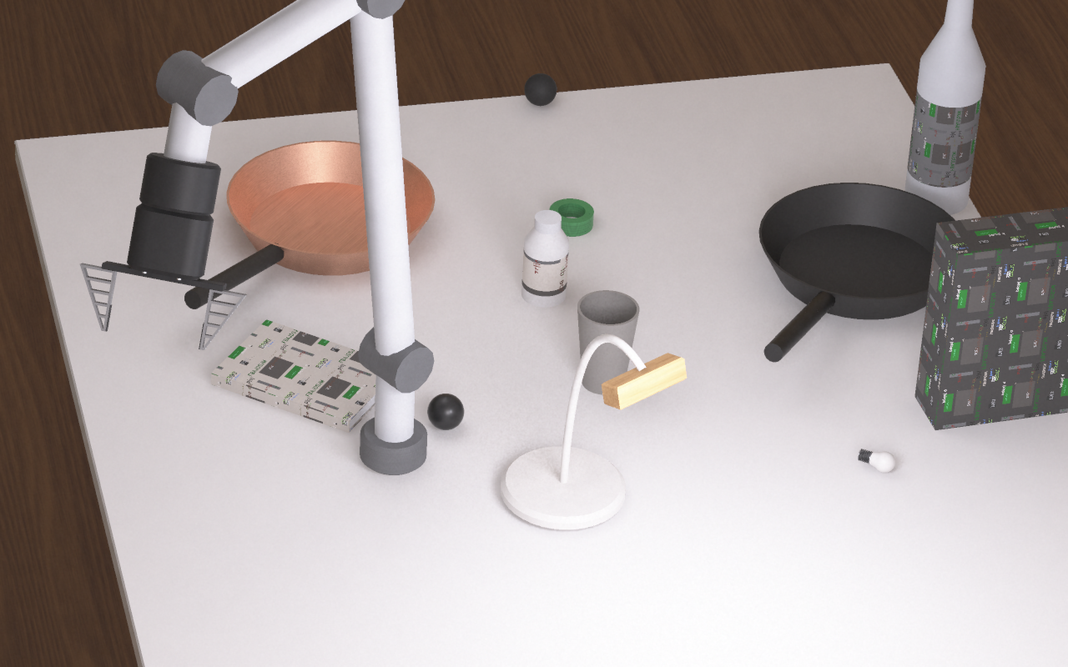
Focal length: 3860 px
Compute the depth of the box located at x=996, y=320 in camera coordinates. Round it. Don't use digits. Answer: Fourteen feet.
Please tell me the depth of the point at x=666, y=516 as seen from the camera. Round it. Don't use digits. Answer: Thirteen feet.
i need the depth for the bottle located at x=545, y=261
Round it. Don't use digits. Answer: Fourteen feet.
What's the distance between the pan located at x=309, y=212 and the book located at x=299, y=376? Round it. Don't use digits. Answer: One foot.
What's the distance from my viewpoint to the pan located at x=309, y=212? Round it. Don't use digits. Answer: Fifteen feet.
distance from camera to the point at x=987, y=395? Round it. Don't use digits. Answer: Fourteen feet.
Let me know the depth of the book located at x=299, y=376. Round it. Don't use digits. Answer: Fourteen feet.
